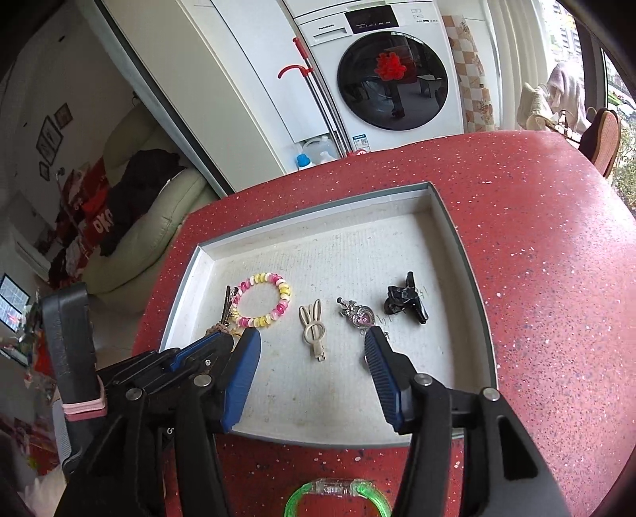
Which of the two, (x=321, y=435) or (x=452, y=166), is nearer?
(x=321, y=435)

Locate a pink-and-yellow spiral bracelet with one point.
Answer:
(284, 292)

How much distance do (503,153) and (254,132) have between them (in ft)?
2.68

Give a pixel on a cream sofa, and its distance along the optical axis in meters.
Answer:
(159, 223), 0.766 meters

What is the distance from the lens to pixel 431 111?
0.85 meters

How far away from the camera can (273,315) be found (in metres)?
0.22

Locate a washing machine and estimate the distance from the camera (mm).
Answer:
(394,76), 750 mm

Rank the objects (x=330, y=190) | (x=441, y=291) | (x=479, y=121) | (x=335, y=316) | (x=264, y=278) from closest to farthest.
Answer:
(x=441, y=291), (x=335, y=316), (x=264, y=278), (x=330, y=190), (x=479, y=121)

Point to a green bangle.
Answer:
(330,491)

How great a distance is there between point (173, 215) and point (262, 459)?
2.845ft

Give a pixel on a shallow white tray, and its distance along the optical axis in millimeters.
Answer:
(469,278), 144 millimeters

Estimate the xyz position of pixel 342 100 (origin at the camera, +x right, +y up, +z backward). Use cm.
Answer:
(13.6, 75.6, -88.2)

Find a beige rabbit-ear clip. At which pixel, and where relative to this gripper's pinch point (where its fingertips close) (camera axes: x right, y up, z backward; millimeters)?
[314,332], offset (1, -14, -69)

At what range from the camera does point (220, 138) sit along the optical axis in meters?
0.81

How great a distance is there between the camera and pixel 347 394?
16.0 cm

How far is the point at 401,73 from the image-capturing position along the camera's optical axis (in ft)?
2.40

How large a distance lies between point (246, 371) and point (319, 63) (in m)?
1.12

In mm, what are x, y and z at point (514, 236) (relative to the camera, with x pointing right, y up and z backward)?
(193, 33, -170)

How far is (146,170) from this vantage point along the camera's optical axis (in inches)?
37.17

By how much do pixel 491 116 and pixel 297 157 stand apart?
103.8 centimetres

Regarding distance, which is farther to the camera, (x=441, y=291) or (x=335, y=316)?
(x=335, y=316)

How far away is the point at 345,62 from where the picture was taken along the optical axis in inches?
28.75

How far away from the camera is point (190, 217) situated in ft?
1.51
